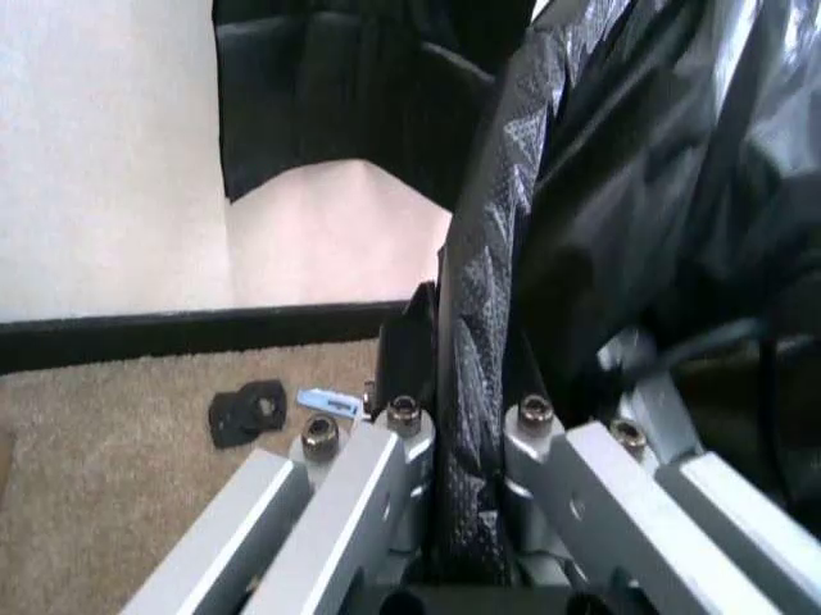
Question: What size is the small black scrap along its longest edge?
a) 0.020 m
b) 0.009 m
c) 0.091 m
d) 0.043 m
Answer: c

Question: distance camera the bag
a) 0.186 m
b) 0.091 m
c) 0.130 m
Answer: b

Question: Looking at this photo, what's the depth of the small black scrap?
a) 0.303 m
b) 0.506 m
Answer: b

